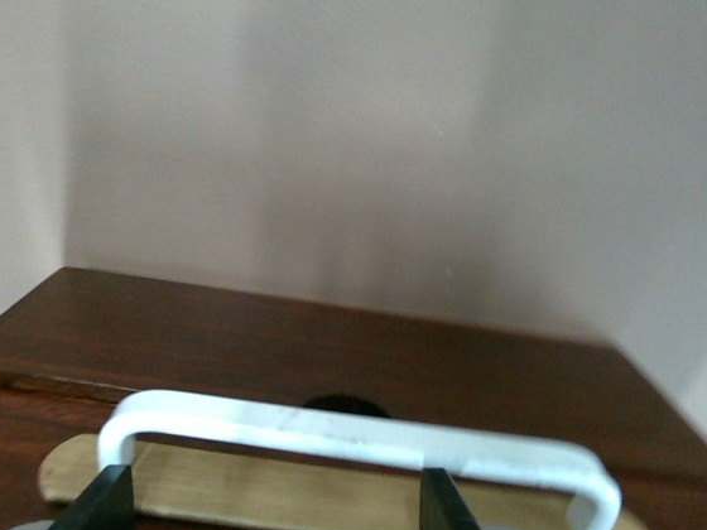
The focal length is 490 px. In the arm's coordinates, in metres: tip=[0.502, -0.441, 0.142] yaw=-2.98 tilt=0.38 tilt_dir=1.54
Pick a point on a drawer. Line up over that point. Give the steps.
Drawer: at (240, 490)
Spot straight below the gripper: (276, 493)
Gap right in the picture ≈ -0.012 m
Gap up in the picture ≈ 0.004 m
Picture right, in the arm's axes = (cos(yaw), sin(yaw)) = (cos(-2.98), sin(-2.98)) = (-0.987, -0.161)
Picture up, in the arm's axes = (-sin(yaw), cos(yaw)) = (0.161, -0.987)
Move = gap right × picture right + gap up × picture up = -0.012 × (-0.987, -0.161) + 0.004 × (0.161, -0.987) = (0.012, -0.002) m
Target = tip + move = (0.502, -0.441) + (0.012, -0.002) = (0.514, -0.443) m
Distance to move = √(0.012² + (-0.002)²) = 0.012 m
Lined up already (within 0.02 m)? 0.012 < 0.02, so yes
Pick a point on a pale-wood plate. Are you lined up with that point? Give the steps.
Pale-wood plate: at (316, 499)
Spot straight below the gripper: (276, 493)
Gap right in the picture ≈ 0.013 m
Gap up in the picture ≈ 0.001 m
Picture right, in the arm's axes = (cos(yaw), sin(yaw)) = (cos(-2.98), sin(-2.98)) = (-0.987, -0.161)
Picture up, in the arm's axes = (-sin(yaw), cos(yaw)) = (0.161, -0.987)
Move = gap right × picture right + gap up × picture up = 0.013 × (-0.987, -0.161) + 0.001 × (0.161, -0.987) = (-0.013, -0.003) m
Target = tip + move = (0.502, -0.441) + (-0.013, -0.003) = (0.489, -0.444) m
Distance to move = √((-0.013)² + (-0.003)²) = 0.013 m
Lined up (within 0.02 m)? 0.013 < 0.02, so yes
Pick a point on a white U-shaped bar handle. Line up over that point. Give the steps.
White U-shaped bar handle: at (354, 435)
Spot straight below the gripper: (276, 493)
Gap right in the picture ≈ 0.025 m
Gap up in the picture ≈ 0.029 m
Picture right, in the arm's axes = (cos(yaw), sin(yaw)) = (cos(-2.98), sin(-2.98)) = (-0.987, -0.161)
Picture up, in the arm's axes = (-sin(yaw), cos(yaw)) = (0.161, -0.987)
Move = gap right × picture right + gap up × picture up = 0.025 × (-0.987, -0.161) + 0.029 × (0.161, -0.987) = (-0.020, -0.033) m
Target = tip + move = (0.502, -0.441) + (-0.020, -0.033) = (0.482, -0.474) m
Distance to move = √((-0.020)² + (-0.033)²) = 0.039 m
Lined up already (within 0.02 m)? 0.039 ≥ 0.02, so no
